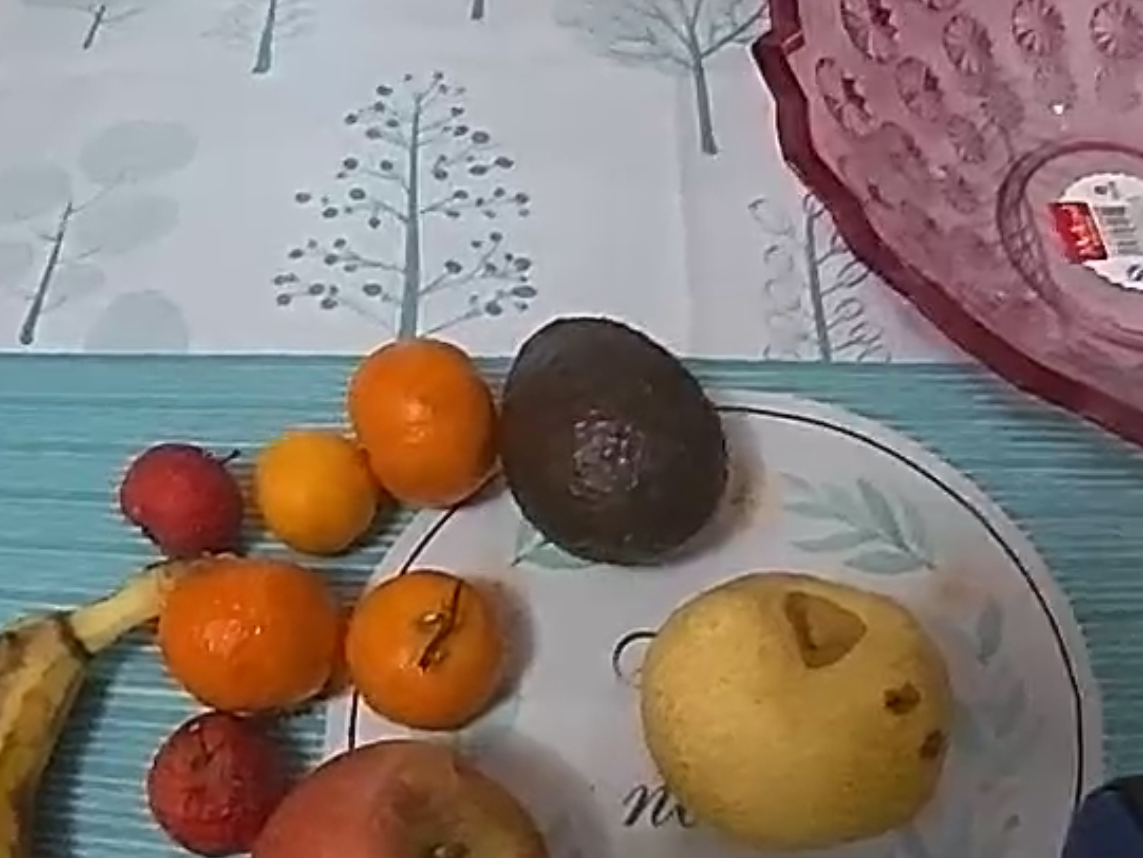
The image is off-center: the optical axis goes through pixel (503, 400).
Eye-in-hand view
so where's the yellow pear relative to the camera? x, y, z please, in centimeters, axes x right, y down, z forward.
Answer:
6.3, 6.1, 26.7
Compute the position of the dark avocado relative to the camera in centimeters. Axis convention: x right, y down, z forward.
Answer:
2.6, 0.6, 31.7
